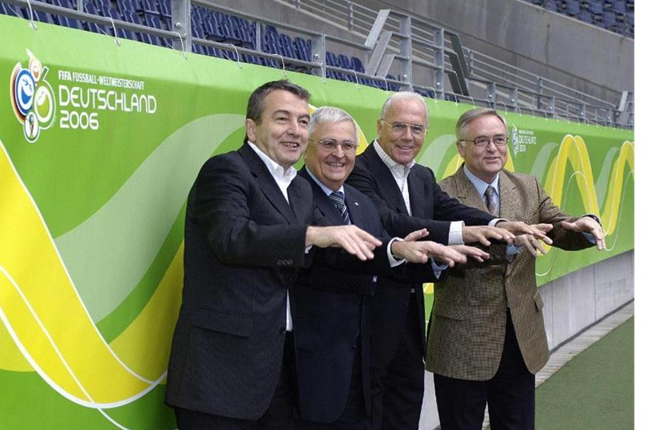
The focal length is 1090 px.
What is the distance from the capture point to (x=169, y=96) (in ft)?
11.0

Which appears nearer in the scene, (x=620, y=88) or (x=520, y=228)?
(x=520, y=228)

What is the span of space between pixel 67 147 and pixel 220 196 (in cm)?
42

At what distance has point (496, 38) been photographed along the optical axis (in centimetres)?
1961

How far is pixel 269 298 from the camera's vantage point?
2985 millimetres

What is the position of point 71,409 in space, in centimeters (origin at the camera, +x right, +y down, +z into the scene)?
(-67, 52, 287)

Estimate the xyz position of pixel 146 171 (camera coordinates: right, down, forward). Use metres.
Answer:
(-0.53, -0.13, 3.23)

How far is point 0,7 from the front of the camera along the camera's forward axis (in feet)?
19.5

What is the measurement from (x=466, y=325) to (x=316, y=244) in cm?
135

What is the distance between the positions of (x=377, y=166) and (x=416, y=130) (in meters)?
0.19

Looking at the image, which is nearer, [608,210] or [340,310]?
[340,310]

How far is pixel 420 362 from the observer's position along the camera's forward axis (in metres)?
4.08

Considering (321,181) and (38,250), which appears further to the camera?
(321,181)

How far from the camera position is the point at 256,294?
2958 millimetres

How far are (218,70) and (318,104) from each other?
2.88 feet

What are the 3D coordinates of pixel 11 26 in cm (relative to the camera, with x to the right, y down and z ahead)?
(-76, -46, 262)

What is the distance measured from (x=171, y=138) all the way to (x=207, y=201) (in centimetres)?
50

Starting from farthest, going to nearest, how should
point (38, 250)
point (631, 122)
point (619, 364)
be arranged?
point (631, 122), point (619, 364), point (38, 250)

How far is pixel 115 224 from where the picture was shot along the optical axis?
3078 millimetres

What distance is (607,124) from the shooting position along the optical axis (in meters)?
13.8

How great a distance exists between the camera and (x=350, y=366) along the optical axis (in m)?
3.31

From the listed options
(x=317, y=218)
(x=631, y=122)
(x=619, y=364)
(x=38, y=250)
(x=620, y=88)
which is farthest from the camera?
(x=620, y=88)

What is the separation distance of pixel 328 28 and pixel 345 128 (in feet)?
42.7
